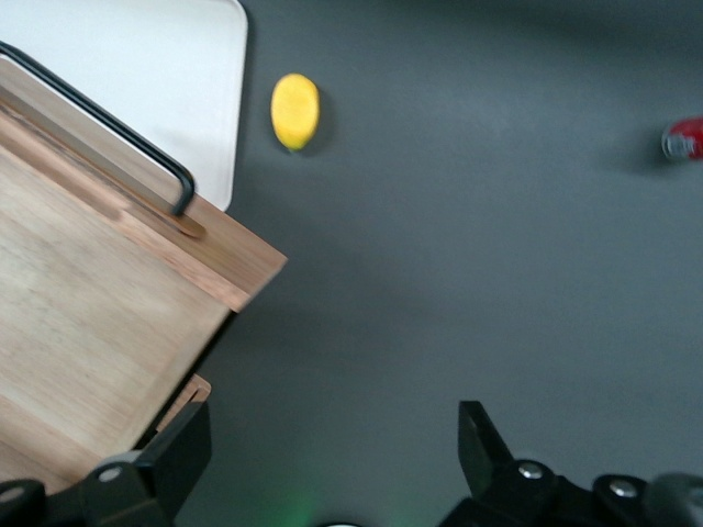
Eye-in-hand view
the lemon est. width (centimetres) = 5.4
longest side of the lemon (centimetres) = 8.4
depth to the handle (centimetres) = 28.7
